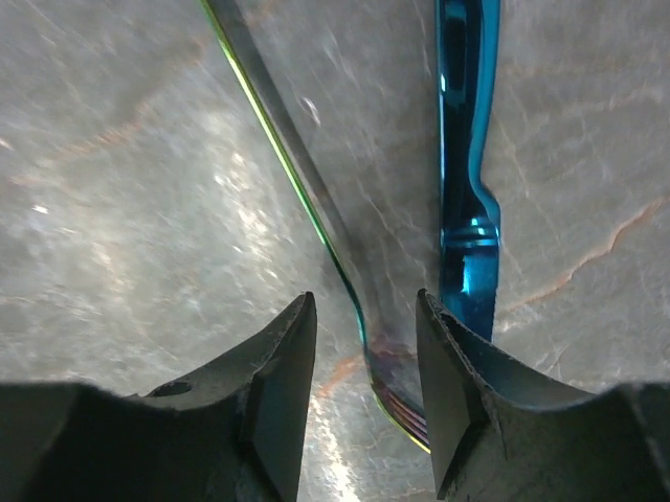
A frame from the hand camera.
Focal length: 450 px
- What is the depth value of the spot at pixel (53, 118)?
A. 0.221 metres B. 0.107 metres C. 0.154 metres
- C.
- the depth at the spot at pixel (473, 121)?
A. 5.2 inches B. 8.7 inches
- A.
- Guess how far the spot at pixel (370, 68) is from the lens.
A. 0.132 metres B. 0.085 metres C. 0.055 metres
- A.
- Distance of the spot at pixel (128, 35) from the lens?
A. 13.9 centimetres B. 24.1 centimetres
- A.
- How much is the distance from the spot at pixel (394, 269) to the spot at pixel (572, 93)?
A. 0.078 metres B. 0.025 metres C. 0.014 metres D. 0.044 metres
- A.
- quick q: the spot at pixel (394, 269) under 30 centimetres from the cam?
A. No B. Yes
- B.
